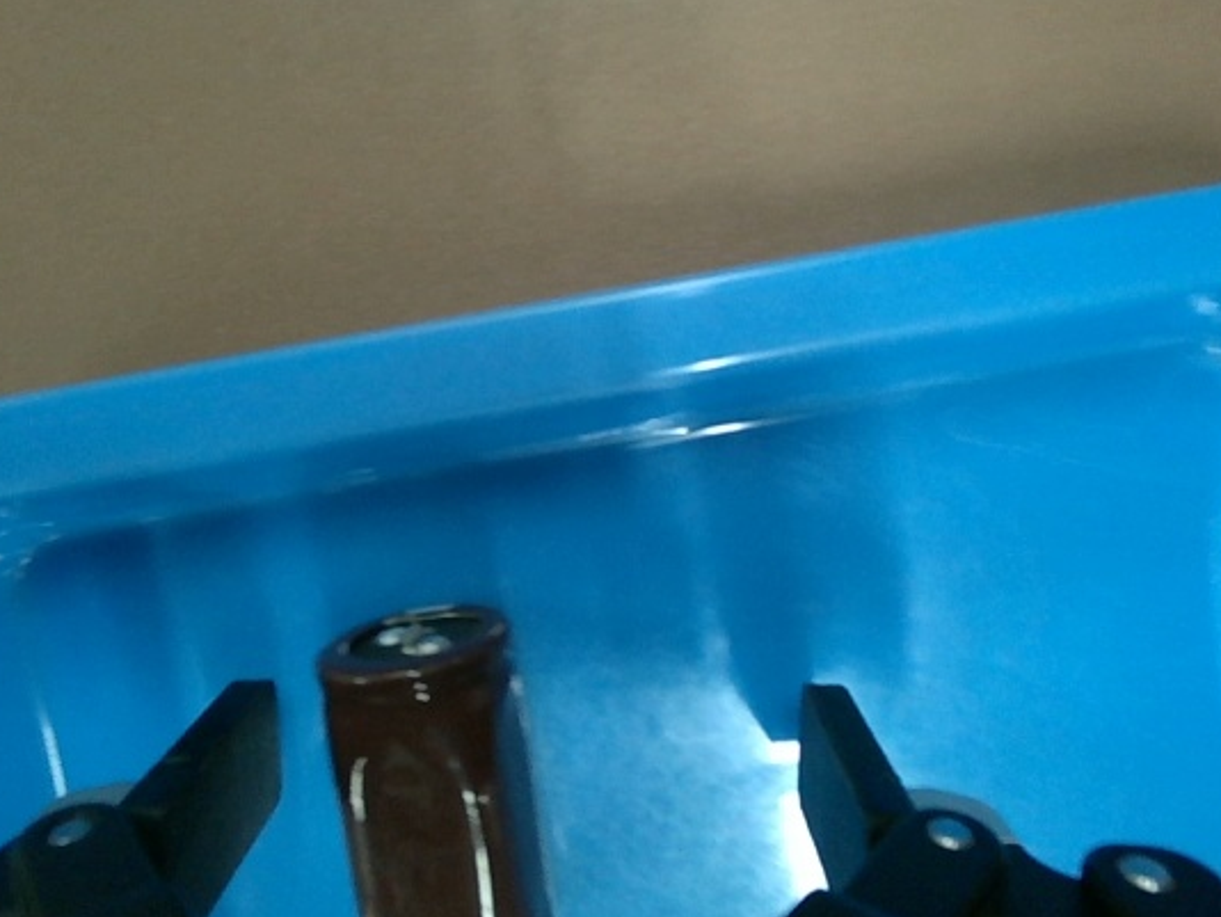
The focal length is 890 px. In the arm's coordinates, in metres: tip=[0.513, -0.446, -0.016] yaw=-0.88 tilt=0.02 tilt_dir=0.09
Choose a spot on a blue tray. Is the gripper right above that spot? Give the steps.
Blue tray: at (986, 479)
Where the gripper would land: (539, 733)
Error right in the picture ≈ 0.079 m
Error up in the picture ≈ 0.048 m
Picture right, in the arm's axes = (cos(yaw), sin(yaw)) = (cos(-0.88), sin(-0.88)) = (0.637, -0.771)
Picture up, in the arm's axes = (-sin(yaw), cos(yaw)) = (0.771, 0.637)
Move = error right * picture right + error up * picture up = 0.079 * (0.637, -0.771) + 0.048 * (0.771, 0.637) = (0.087, -0.030) m
Goal = tip + move = (0.513, -0.446) + (0.087, -0.030) = (0.600, -0.476) m
Length of the move = sqrt(0.087^2 + (-0.030)^2) = 0.092 m
Lined up (within 0.02 m)? 0.092 >= 0.02, so no
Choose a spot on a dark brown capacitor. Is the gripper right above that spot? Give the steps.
Dark brown capacitor: at (417, 684)
Where the gripper would land: (539, 733)
Error right in the picture ≈ -0.015 m
Error up in the picture ≈ 0.024 m
Picture right, in the arm's axes = (cos(yaw), sin(yaw)) = (cos(-0.88), sin(-0.88)) = (0.637, -0.771)
Picture up, in the arm's axes = (-sin(yaw), cos(yaw)) = (0.771, 0.637)
Move = error right * picture right + error up * picture up = -0.015 * (0.637, -0.771) + 0.024 * (0.771, 0.637) = (0.009, 0.027) m
Goal = tip + move = (0.513, -0.446) + (0.009, 0.027) = (0.522, -0.419) m
Length of the move = sqrt(0.009^2 + 0.027^2) = 0.028 m
Lined up (within 0.02 m)? 0.028 >= 0.02, so no
